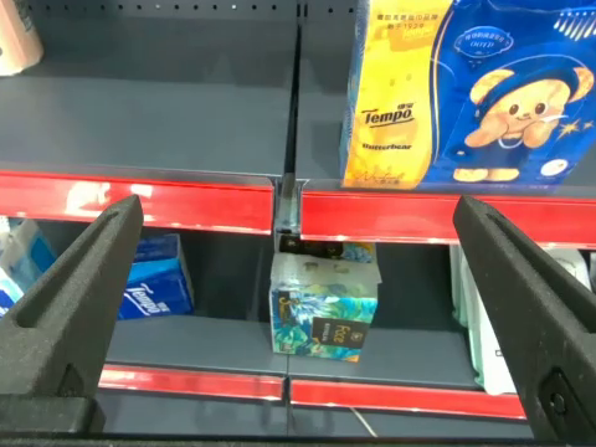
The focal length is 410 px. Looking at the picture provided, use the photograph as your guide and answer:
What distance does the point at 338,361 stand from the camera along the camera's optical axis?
657 mm

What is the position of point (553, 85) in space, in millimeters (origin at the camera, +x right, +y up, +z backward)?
(147, 81, -249)

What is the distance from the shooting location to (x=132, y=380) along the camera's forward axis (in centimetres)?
64.5

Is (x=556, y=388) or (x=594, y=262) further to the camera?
(x=594, y=262)

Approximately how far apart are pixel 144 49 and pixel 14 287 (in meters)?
0.383

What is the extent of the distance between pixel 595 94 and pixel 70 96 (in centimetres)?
42.8

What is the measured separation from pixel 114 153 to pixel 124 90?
104 mm

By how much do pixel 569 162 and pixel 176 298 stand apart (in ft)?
1.815

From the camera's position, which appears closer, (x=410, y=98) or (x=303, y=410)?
(x=410, y=98)

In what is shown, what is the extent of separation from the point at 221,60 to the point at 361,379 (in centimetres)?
50.0

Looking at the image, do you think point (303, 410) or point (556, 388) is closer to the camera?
point (556, 388)

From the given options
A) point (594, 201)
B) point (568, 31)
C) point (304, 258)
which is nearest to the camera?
point (568, 31)

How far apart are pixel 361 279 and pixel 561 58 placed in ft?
1.082

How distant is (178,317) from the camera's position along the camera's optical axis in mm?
696

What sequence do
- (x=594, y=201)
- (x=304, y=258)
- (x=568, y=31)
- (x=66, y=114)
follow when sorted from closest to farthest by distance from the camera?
(x=568, y=31) → (x=594, y=201) → (x=66, y=114) → (x=304, y=258)

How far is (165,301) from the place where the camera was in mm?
657

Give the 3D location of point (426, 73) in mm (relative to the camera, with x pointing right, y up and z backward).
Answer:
(73, 86, -241)

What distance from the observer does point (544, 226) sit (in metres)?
0.328

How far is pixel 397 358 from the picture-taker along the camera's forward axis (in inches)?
26.16

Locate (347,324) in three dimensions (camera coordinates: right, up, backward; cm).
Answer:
(6.5, -13.6, -55.4)

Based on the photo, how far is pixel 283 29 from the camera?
0.502 metres

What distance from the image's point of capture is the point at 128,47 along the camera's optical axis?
45.9cm

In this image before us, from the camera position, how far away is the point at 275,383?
0.644 m
